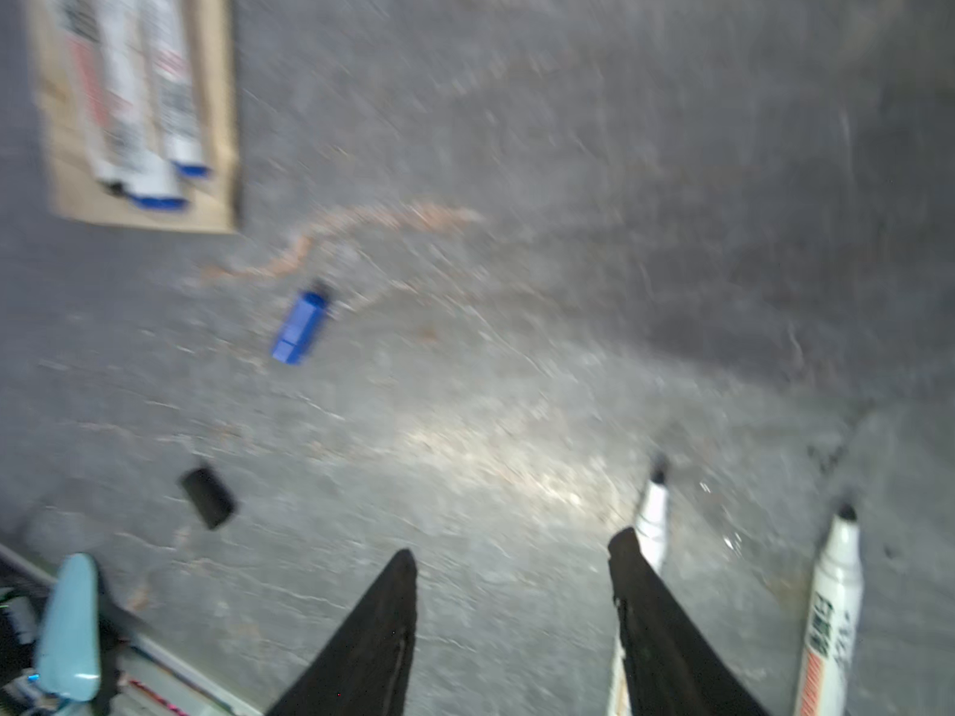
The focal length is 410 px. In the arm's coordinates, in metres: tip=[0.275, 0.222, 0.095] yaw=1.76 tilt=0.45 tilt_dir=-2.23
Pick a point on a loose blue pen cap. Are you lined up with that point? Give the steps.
Loose blue pen cap: pixel (300, 327)
Spot straight below the gripper: (572, 439)
Gap right in the picture: about -0.130 m
Gap up in the picture: about 0.042 m
Picture right, in the arm's axes = (cos(yaw), sin(yaw)) = (cos(1.76), sin(1.76)) = (-0.188, 0.982)
Picture up, in the arm's axes = (-sin(yaw), cos(yaw)) = (-0.982, -0.188)
Move = gap right * picture right + gap up * picture up = -0.130 * (-0.188, 0.982) + 0.042 * (-0.982, -0.188) = (-0.017, -0.136) m
Target = tip + move = (0.275, 0.222) + (-0.017, -0.136) = (0.258, 0.086) m
Distance to move = sqrt((-0.017)^2 + (-0.136)^2) = 0.137 m
Lined up (within 0.02 m)? 0.137 >= 0.02, so no
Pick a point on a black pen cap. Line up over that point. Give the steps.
Black pen cap: pixel (208, 496)
Spot straight below the gripper: (572, 439)
Gap right in the picture: about -0.212 m
Gap up in the picture: about -0.054 m
Picture right, in the arm's axes = (cos(yaw), sin(yaw)) = (cos(1.76), sin(1.76)) = (-0.188, 0.982)
Picture up, in the arm's axes = (-sin(yaw), cos(yaw)) = (-0.982, -0.188)
Move = gap right * picture right + gap up * picture up = -0.212 * (-0.188, 0.982) + (-0.054) * (-0.982, -0.188) = (0.093, -0.198) m
Target = tip + move = (0.275, 0.222) + (0.093, -0.198) = (0.368, 0.024) m
Distance to move = sqrt(0.093^2 + (-0.198)^2) = 0.219 m
Already lined up (within 0.02 m)? 0.219 >= 0.02, so no
